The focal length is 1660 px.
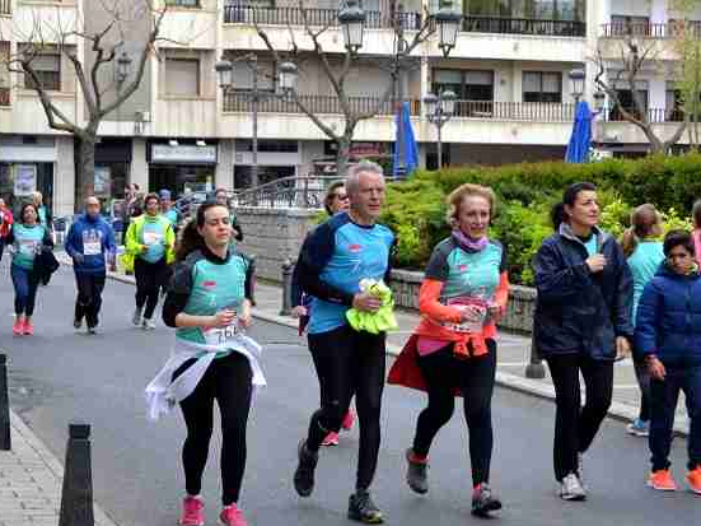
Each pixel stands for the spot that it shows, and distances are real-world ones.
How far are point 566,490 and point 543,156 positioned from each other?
54257 millimetres

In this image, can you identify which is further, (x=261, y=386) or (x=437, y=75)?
(x=437, y=75)

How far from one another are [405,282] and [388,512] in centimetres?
1587

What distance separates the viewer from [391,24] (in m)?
60.8

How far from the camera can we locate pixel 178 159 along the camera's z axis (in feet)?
194

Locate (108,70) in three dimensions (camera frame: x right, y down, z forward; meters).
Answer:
(-8.66, -6.88, 59.16)

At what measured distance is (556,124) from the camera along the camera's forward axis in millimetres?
61765

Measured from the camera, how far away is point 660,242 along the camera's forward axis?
12.1 metres

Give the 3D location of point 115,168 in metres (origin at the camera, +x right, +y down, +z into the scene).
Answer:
(-8.44, -3.38, 59.28)

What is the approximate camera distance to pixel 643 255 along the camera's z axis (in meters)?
11.8

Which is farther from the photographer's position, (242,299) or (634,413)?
(634,413)

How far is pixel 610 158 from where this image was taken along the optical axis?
25712 mm

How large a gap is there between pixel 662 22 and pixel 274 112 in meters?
15.4

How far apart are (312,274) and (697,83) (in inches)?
1949

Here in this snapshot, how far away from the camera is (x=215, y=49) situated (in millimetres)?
58674

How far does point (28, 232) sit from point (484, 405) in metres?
12.3

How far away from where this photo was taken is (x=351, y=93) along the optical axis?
198ft

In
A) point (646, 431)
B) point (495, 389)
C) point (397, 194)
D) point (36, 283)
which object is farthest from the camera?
point (397, 194)

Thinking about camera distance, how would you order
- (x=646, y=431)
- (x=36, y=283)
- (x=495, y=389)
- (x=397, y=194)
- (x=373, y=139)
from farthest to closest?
(x=373, y=139) > (x=397, y=194) > (x=36, y=283) > (x=495, y=389) > (x=646, y=431)

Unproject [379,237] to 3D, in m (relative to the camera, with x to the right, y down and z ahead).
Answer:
(0.16, -0.14, 9.18)

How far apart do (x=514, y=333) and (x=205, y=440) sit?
509 inches

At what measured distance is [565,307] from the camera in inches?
374

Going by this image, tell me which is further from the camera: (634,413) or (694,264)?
(634,413)
